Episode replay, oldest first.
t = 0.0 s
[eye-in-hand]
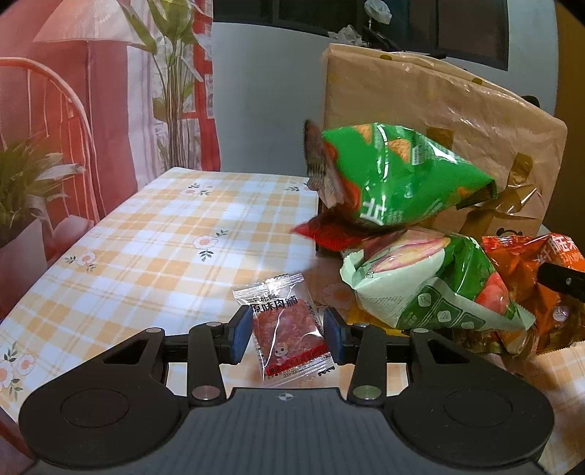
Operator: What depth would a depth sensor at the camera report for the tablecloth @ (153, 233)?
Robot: 34.1 cm
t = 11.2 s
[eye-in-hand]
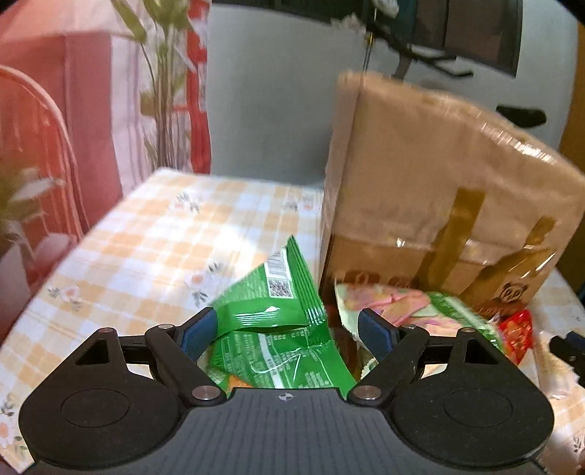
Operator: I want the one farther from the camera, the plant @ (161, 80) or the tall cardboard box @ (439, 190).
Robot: the plant
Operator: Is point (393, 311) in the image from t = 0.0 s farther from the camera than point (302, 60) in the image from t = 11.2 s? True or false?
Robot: false
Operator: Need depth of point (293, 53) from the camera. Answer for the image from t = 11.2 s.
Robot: 107.1 cm
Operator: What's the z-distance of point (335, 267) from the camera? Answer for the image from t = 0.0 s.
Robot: 29.0 cm
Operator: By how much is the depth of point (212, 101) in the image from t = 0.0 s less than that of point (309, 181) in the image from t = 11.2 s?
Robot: 88.7 cm
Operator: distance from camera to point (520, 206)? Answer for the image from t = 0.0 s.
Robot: 22.4 cm
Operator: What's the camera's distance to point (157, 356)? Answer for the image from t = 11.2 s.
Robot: 7.5 cm
